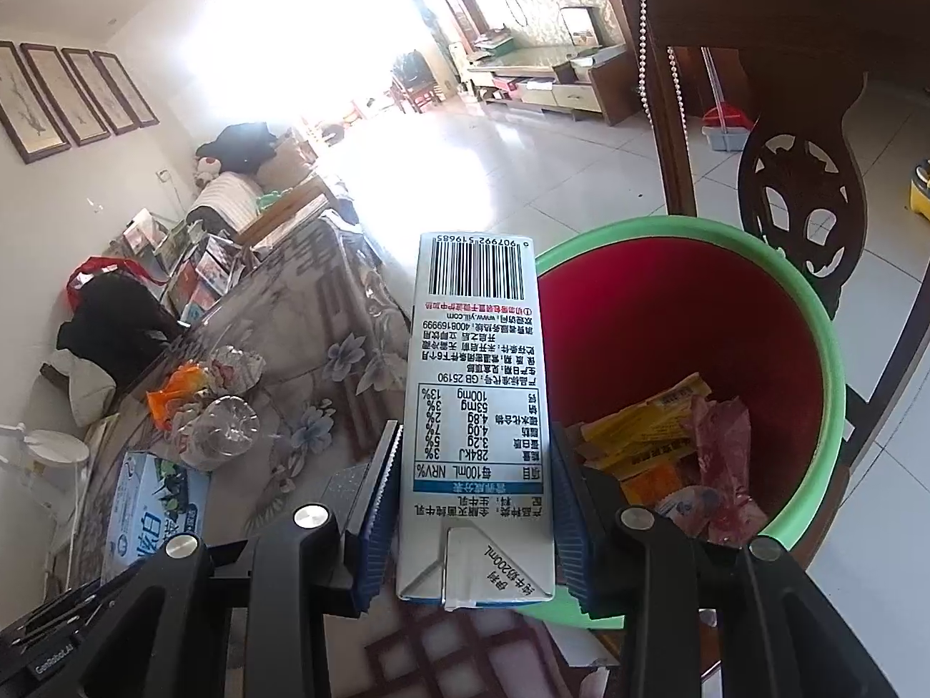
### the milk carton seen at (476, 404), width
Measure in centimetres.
around 3.6 cm

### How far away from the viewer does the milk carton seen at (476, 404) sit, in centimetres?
around 10.9 cm

